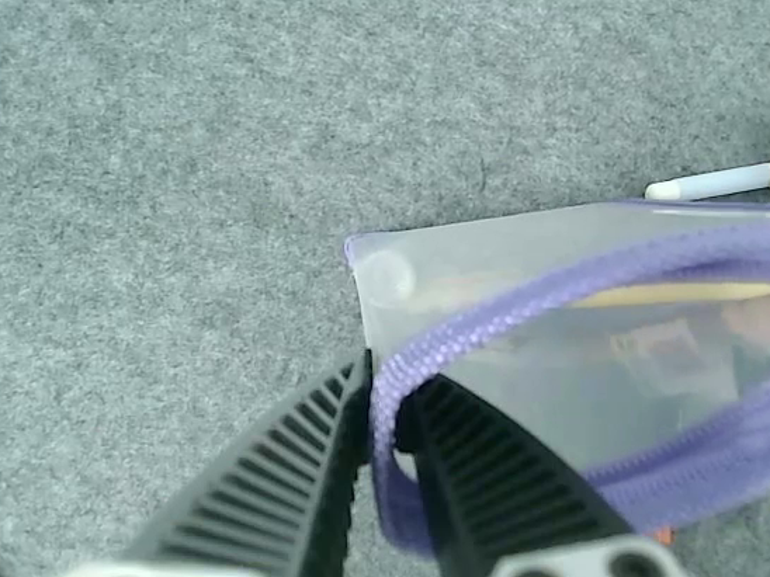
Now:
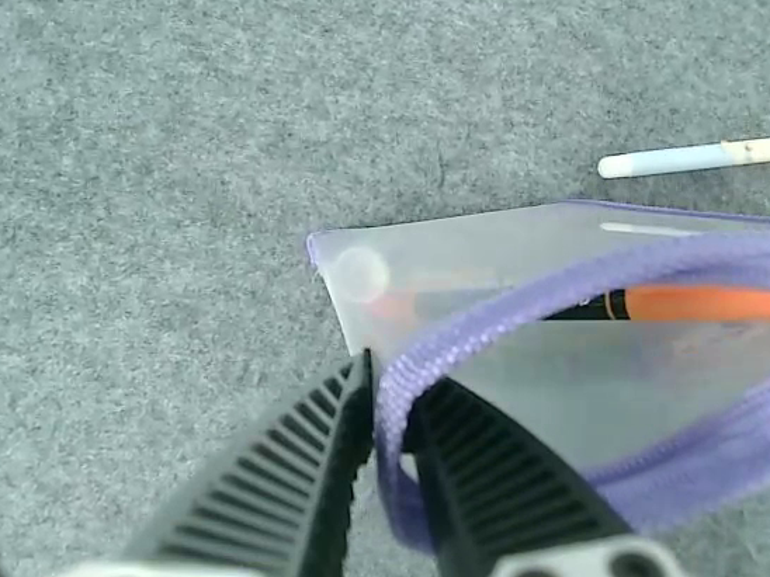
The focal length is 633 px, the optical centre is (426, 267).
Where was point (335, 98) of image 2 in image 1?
[377, 101]
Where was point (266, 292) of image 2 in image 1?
[306, 293]
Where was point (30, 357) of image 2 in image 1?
[75, 351]
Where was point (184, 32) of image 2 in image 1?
[230, 35]
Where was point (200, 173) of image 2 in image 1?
[243, 173]
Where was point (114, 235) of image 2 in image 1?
[159, 233]
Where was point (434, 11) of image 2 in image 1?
[478, 15]
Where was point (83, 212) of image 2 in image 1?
[129, 210]
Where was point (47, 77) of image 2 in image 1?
[96, 77]
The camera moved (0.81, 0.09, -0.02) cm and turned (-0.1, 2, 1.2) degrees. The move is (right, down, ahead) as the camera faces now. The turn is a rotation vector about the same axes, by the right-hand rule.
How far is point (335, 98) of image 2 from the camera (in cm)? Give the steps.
Match in image 1: (377, 101)
Lens distortion: small
Corrected for the turn = (377, 101) rotated by (0.1, -2, -1.2) degrees = (351, 101)
Parallax in x = 351 - 335 = 16 px
Pixels from centre = 351 - 426 = -75 px
Depth = (focal length · move right - pixels from centre · move ahead) / parallax = (633 · 0.81 - (-75) · (-0.02)) / 16 = (512.73 - 1.5) / 16 = 511.23 / 16 = 32.0 cm
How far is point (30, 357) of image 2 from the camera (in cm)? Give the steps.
Match in image 1: (75, 351)
Lens distortion: small
Corrected for the turn = (75, 351) rotated by (0.1, -2, -1.2) degrees = (48, 359)
Parallax in x = 48 - 30 = 18 px
Pixels from centre = 48 - 426 = -378 px
Depth = (focal length · move right - pixels from centre · move ahead) / parallax = (633 · 0.81 - (-378) · (-0.02)) / 18 = (512.73 - 7.56) / 18 = 505.17 / 18 = 28.1 cm
